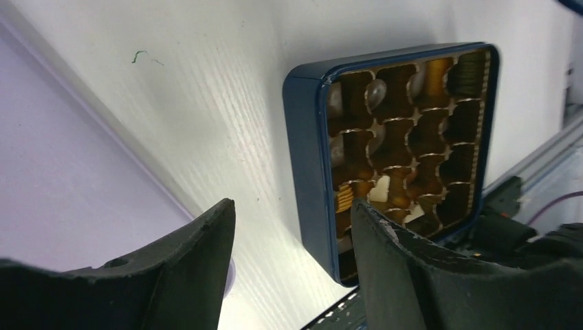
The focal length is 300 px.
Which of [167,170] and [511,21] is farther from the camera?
[511,21]

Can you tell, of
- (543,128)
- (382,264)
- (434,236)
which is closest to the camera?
(382,264)

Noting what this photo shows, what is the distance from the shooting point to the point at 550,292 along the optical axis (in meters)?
0.04

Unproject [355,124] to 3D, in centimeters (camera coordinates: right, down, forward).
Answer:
(4.5, -3.2, 22.8)

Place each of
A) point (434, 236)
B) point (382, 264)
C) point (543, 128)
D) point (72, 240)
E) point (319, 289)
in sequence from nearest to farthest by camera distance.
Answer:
point (382, 264)
point (72, 240)
point (434, 236)
point (319, 289)
point (543, 128)

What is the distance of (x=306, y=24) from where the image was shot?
226 mm

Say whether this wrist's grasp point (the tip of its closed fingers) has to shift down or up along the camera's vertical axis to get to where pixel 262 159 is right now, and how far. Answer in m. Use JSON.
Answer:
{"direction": "up", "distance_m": 0.024}

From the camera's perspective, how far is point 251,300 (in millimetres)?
283

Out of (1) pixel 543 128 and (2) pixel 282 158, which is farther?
(1) pixel 543 128

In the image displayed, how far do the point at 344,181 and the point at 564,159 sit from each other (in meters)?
0.49

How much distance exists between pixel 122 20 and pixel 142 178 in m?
0.10

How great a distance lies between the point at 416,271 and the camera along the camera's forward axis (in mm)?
67

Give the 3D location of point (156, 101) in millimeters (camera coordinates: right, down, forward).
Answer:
(-93, -43, 195)

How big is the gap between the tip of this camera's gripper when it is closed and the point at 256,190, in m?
0.10

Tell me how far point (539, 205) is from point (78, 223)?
0.64 m

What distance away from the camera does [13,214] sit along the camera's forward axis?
0.18 metres

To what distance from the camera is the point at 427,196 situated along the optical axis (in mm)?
294

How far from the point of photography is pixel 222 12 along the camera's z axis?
0.20 m

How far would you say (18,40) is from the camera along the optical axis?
155mm

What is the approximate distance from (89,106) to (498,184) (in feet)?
1.61

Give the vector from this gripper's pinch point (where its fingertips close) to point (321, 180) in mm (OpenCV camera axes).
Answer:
(20, -8, 66)

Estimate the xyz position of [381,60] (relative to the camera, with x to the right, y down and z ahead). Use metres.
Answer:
(0.059, -0.073, 0.204)

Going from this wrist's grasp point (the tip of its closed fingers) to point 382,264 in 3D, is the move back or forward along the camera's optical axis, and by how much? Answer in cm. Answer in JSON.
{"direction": "back", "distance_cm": 5.8}

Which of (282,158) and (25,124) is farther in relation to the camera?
(282,158)

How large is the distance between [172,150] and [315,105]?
105 millimetres

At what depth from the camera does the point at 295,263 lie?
29.5 cm

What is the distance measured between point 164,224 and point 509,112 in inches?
16.82
